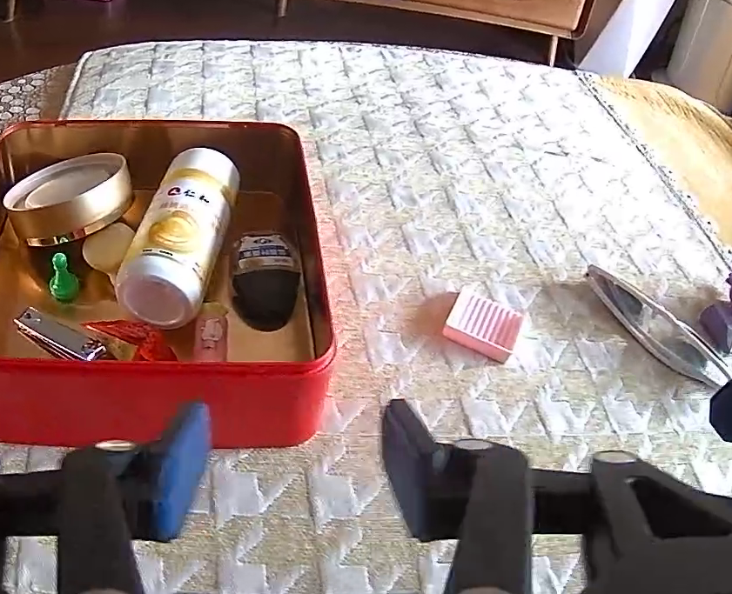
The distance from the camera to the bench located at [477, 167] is 48.7 centimeters.
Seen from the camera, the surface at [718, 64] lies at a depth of 163.9 centimeters.
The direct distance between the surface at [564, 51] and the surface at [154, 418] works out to 183.1 centimeters.
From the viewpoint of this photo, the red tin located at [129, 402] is 25.2 centimeters away.
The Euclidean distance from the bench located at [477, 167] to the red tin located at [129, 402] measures 32.9 centimeters.
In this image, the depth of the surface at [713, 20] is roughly 159.4 centimeters.
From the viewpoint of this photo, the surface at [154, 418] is 26.3 centimeters away.
